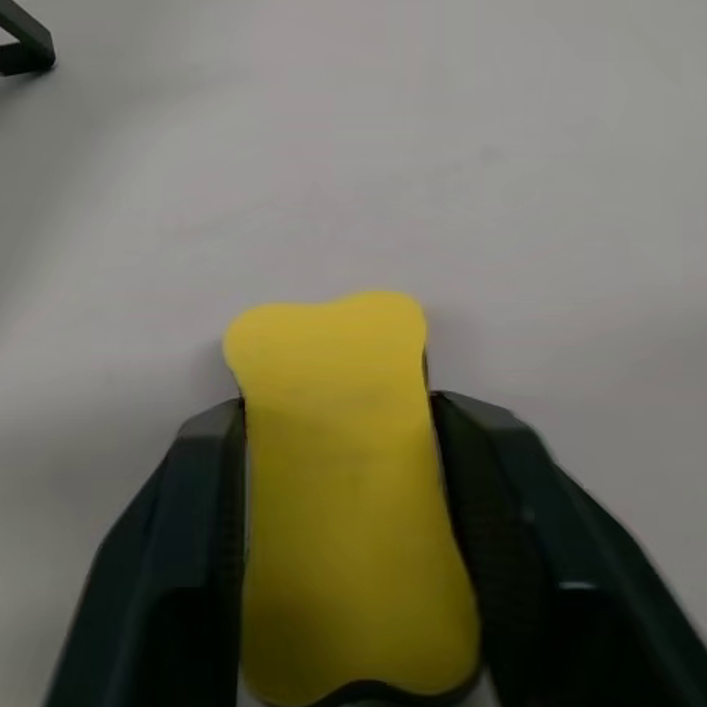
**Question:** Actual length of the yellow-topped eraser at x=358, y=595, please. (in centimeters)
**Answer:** I'd say 6.3 centimeters.

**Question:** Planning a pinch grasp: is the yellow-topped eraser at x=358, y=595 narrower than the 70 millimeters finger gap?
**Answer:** Yes.

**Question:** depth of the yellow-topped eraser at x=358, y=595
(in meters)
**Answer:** 0.083 meters from the camera.

